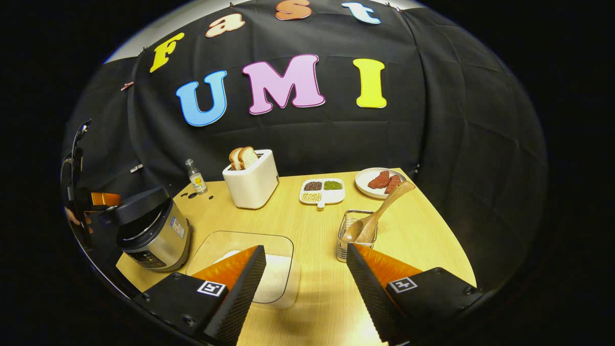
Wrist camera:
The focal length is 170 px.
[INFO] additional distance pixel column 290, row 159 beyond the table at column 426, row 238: 20 in.
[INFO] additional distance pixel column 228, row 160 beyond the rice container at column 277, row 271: 20 in.
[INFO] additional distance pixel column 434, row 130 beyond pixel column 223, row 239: 14 in.
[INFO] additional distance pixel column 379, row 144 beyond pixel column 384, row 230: 16 in.
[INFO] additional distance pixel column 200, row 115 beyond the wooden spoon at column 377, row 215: 16 in.
